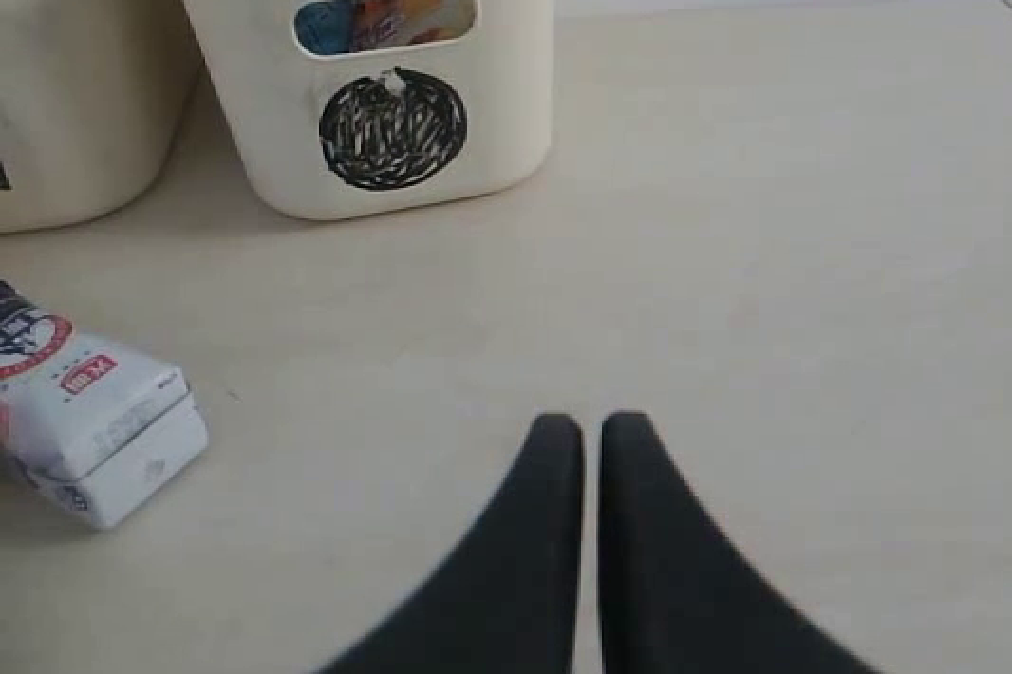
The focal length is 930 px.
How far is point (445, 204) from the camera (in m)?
0.480
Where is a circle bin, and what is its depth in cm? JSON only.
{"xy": [483, 82], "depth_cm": 43.9}
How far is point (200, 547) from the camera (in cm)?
31.8
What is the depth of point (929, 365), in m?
0.381
